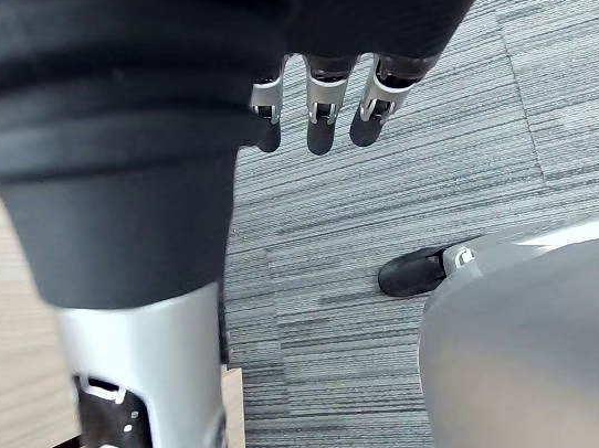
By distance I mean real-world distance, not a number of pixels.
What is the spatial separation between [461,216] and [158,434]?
22.76 inches

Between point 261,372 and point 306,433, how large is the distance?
12.7 centimetres

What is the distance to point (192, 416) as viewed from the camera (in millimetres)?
63

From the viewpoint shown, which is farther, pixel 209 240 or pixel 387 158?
pixel 387 158

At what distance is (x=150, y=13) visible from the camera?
4.3 centimetres

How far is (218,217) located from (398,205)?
1.832ft

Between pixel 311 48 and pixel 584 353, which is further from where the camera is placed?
pixel 584 353

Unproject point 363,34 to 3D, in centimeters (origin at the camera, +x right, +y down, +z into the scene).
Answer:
(1.4, -4.2, 7.4)

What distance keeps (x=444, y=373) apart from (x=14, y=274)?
1.171 ft

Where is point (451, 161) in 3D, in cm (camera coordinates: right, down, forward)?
(25.3, -10.5, 57.5)

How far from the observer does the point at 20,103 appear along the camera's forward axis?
0.044 m

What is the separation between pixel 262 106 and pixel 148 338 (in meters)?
0.107

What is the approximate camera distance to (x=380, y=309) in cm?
57.5

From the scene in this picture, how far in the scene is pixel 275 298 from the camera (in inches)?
24.81

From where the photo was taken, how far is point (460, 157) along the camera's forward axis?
1.875 ft

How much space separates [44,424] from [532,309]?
1.278 ft

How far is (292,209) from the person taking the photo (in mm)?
645

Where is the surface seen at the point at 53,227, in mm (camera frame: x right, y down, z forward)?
(-39, 1, 50)

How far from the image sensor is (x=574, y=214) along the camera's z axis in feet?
1.698

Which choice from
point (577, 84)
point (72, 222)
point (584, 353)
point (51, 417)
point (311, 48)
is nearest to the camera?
point (72, 222)

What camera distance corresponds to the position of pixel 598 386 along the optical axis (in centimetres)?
12.4

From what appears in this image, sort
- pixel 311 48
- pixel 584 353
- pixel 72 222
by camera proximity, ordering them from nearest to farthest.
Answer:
pixel 72 222, pixel 311 48, pixel 584 353
